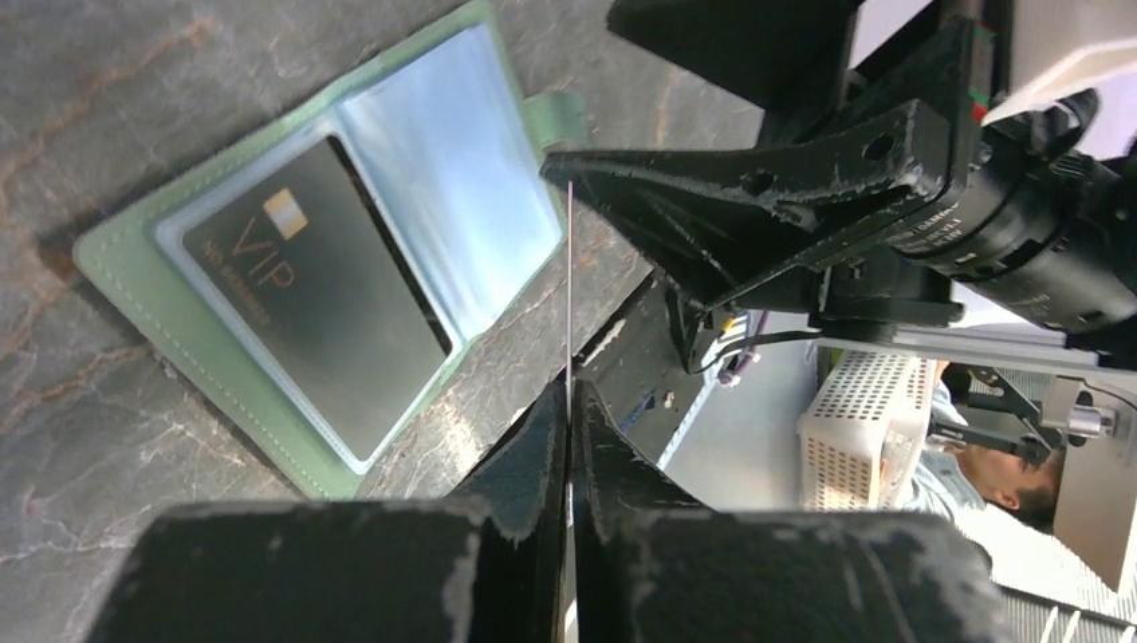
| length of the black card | 8.8 cm. |
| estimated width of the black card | 5.2 cm. |
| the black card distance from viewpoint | 16.5 cm. |
